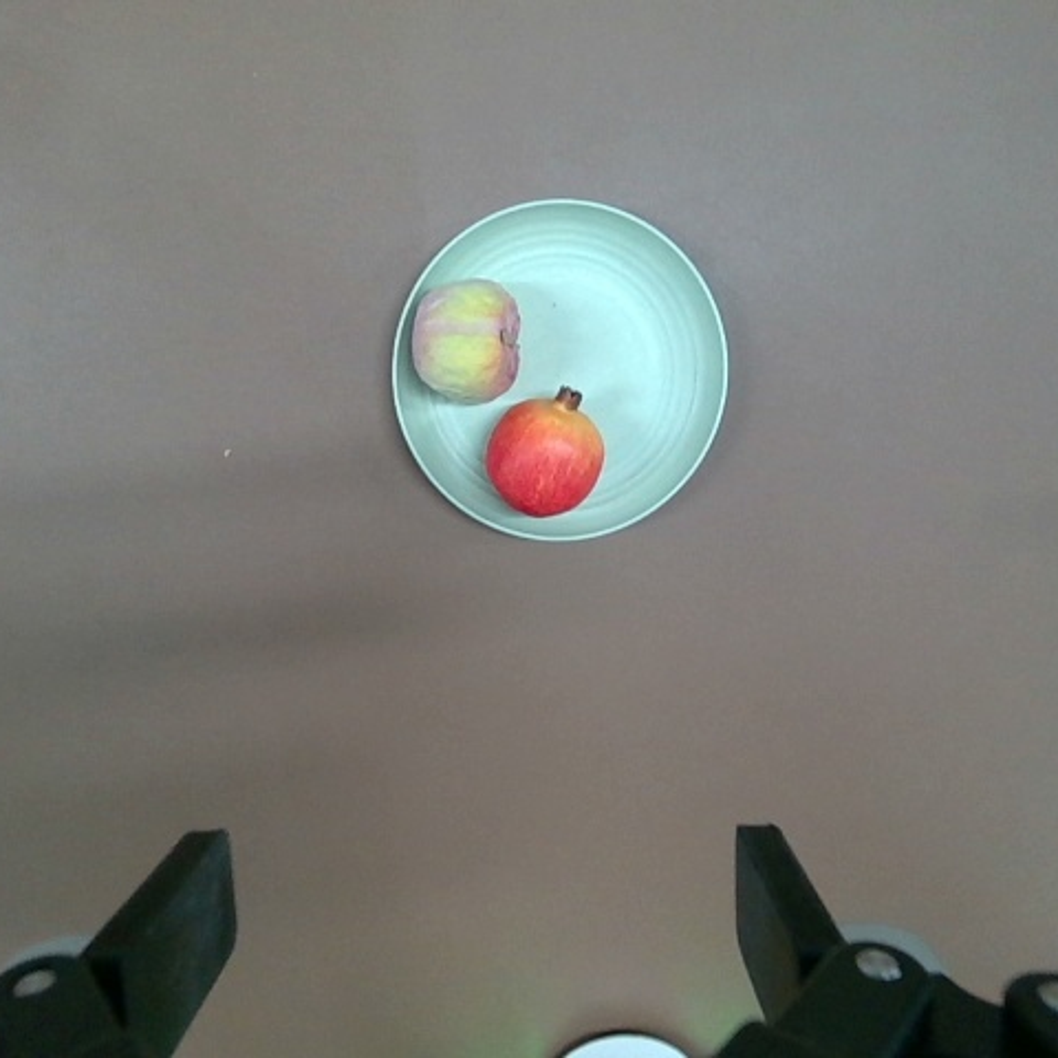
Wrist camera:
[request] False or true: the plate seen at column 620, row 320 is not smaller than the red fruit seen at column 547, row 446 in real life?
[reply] true
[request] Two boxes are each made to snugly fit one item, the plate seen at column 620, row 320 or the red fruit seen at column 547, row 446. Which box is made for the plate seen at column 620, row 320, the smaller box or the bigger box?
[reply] the bigger box
